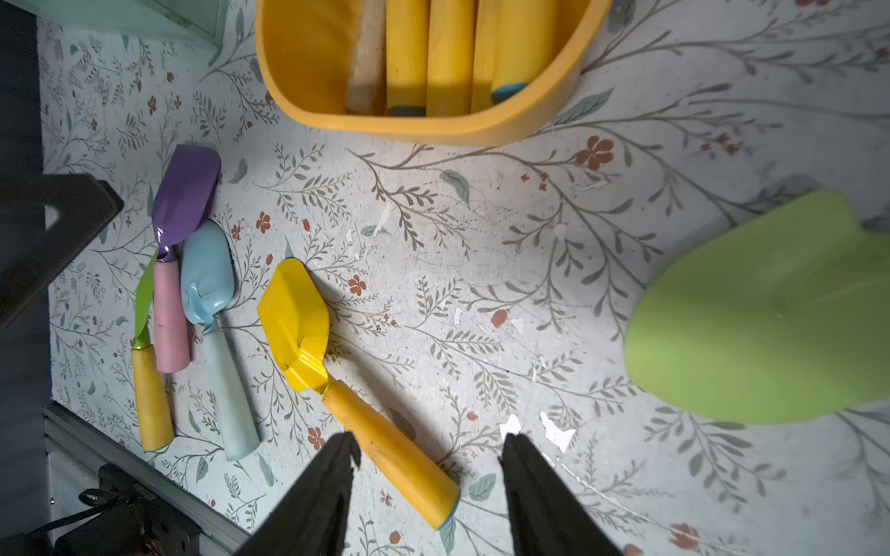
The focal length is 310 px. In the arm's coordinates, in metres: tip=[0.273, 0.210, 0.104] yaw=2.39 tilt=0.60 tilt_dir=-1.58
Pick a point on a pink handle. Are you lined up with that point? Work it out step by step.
Pink handle: pixel (171, 332)
Going straight down, the gripper lands at: (503, 359)
Offset right in the image: about -0.306 m
Offset up in the image: about -0.011 m (measured in the arm's xy plane; from this camera angle, the point appears above the landing spot)
Image right, in the arm's axes = (cos(yaw), sin(yaw)) = (cos(2.39), sin(2.39)) = (-0.731, 0.683)
Image up, in the arm's axes = (-sin(yaw), cos(yaw)) = (-0.683, -0.731)
Move = offset right * image right + offset up * image up = -0.306 * (-0.731, 0.683) + (-0.011) * (-0.683, -0.731) = (0.231, -0.201) m
Goal = tip + move = (0.273, 0.210) + (0.231, -0.201) = (0.504, 0.009) m
Length of the move = sqrt(0.231^2 + (-0.201)^2) = 0.306 m
Lined up (within 0.02 m)? 0.306 >= 0.02, so no
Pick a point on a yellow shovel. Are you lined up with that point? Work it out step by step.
Yellow shovel: pixel (292, 307)
Going straight down, the gripper lands at: (503, 359)
Offset right in the image: about -0.139 m
Offset up in the image: about 0.023 m
Image right, in the arm's axes = (cos(yaw), sin(yaw)) = (cos(2.39), sin(2.39)) = (-0.731, 0.683)
Image up, in the arm's axes = (-sin(yaw), cos(yaw)) = (-0.683, -0.731)
Move = offset right * image right + offset up * image up = -0.139 * (-0.731, 0.683) + 0.023 * (-0.683, -0.731) = (0.086, -0.112) m
Goal = tip + move = (0.273, 0.210) + (0.086, -0.112) = (0.359, 0.098) m
Length of the move = sqrt(0.086^2 + (-0.112)^2) = 0.141 m
Lined up (within 0.02 m)? 0.141 >= 0.02, so no
